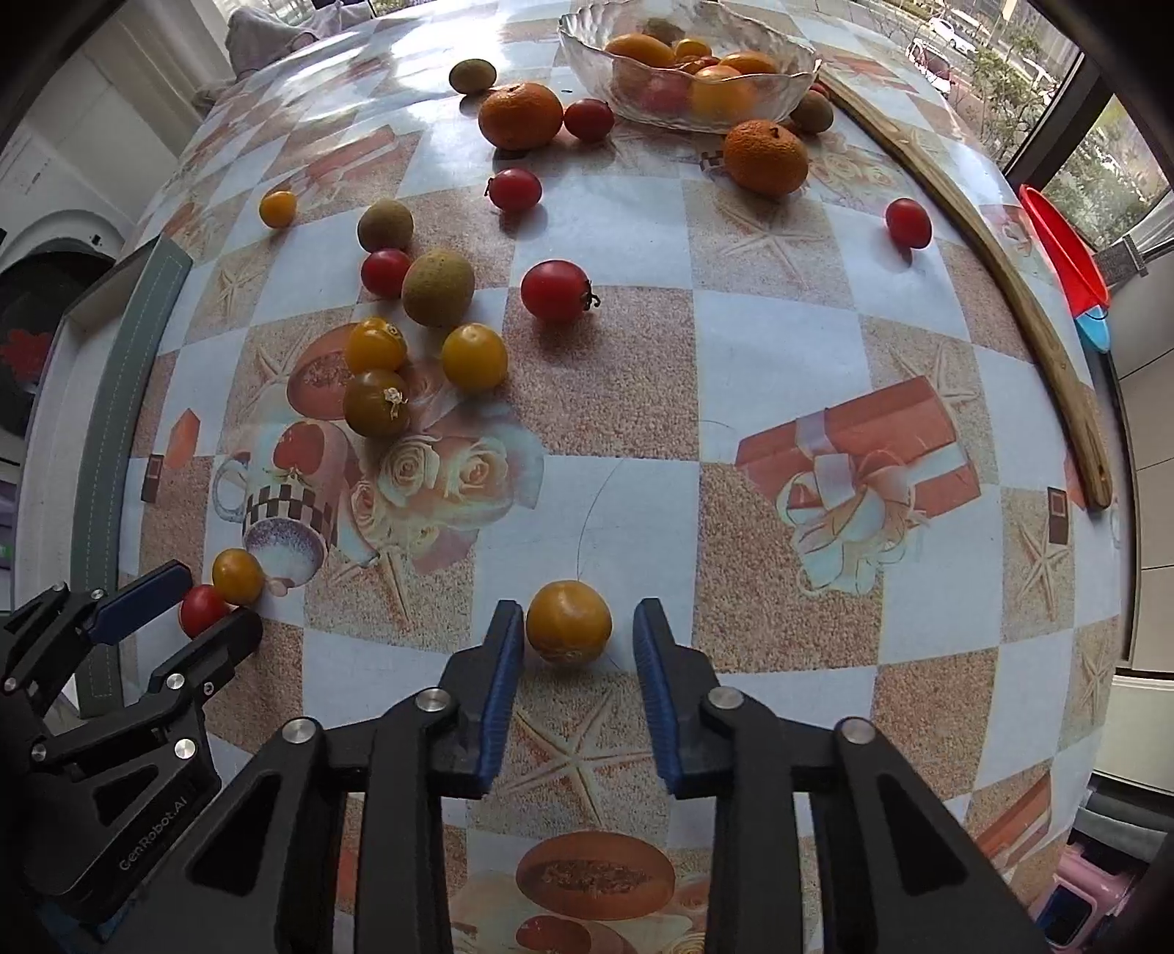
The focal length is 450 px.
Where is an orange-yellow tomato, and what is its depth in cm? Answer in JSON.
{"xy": [569, 624], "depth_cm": 11.1}
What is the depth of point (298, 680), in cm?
13.3
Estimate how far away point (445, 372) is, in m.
0.132
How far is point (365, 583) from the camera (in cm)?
13.7
